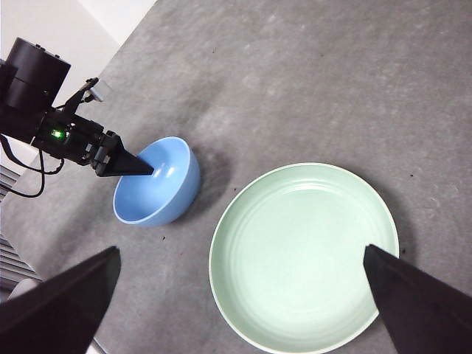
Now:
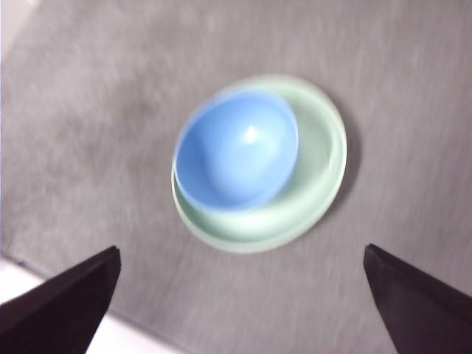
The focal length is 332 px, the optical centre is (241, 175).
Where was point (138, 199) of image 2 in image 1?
[175, 262]
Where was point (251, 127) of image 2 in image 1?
[297, 211]
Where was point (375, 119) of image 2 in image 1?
[435, 229]
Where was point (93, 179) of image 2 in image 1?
[138, 231]
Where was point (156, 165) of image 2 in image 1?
[198, 230]
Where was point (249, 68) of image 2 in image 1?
[304, 146]
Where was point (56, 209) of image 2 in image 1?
hidden
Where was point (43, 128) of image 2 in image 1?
hidden
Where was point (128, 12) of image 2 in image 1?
[198, 73]
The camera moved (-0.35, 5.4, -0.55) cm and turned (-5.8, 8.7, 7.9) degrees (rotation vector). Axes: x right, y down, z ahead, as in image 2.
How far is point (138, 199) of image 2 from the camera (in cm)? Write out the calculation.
Same point in image 1: (175, 262)
Lens distortion: small
Corrected for the turn = (175, 262) rotated by (5.8, -8.7, -7.9) degrees = (134, 241)
Disparity in y = 241 − 199 = 42 px
Pixels from centre = 241 − 175 = 66 px
Depth = (focal length × move down − pixels from centre × move ahead) ÷ disparity = (332 × 5.4 − 66 × (-0.55)) ÷ 42 = (1792.8 − (-36.3)) ÷ 42 = 1829.1 ÷ 42 = 43.5 cm
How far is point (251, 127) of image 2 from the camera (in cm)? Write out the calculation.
Same point in image 1: (297, 211)
Lens distortion: small
Corrected for the turn = (297, 211) rotated by (5.8, -8.7, -7.9) degrees = (248, 173)
Disparity in y = 173 − 127 = 46 px
Pixels from centre = 173 − 175 = -2 px
Depth = (focal length × move down − pixels from centre × move ahead) ÷ disparity = (332 × 5.4 − (-2) × (-0.55)) ÷ 46 = (1792.8 − 1.1) ÷ 46 = 1791.7 ÷ 46 = 39.0 cm
